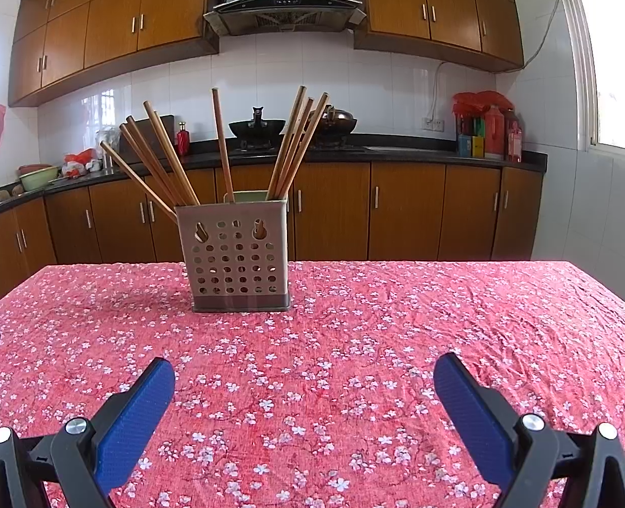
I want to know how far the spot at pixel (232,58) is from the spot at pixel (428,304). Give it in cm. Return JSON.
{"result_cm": 199.8}
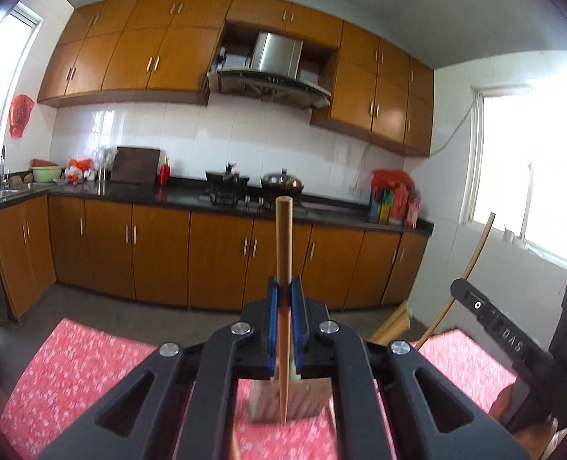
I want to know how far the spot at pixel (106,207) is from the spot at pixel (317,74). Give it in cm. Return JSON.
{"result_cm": 199.0}
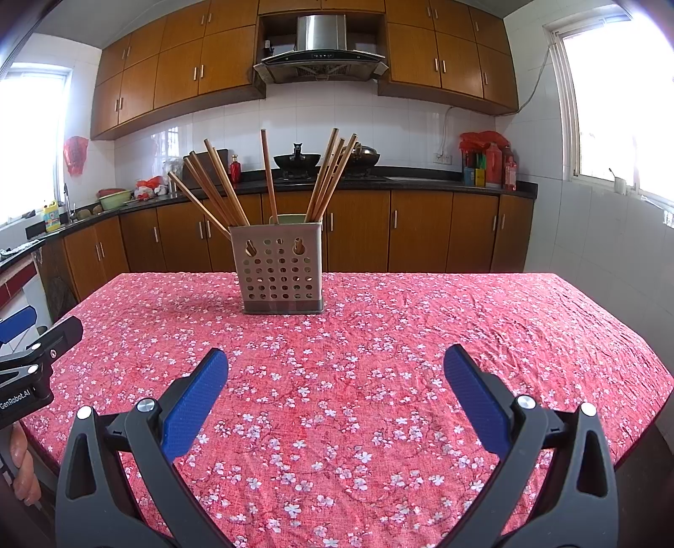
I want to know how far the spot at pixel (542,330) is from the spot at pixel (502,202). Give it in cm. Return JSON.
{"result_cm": 152.9}
